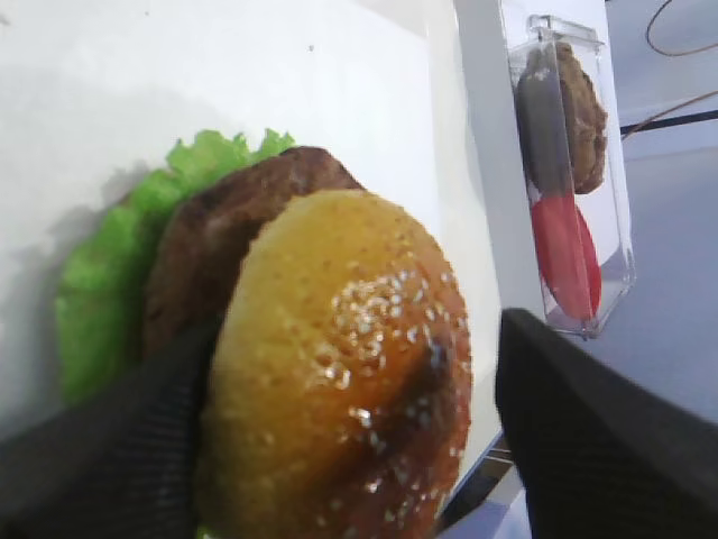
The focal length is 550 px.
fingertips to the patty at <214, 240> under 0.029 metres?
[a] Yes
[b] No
[b] No
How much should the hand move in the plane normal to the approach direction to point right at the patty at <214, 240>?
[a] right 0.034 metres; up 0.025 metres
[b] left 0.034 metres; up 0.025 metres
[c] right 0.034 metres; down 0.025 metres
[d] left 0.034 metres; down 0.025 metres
[b] left 0.034 metres; up 0.025 metres
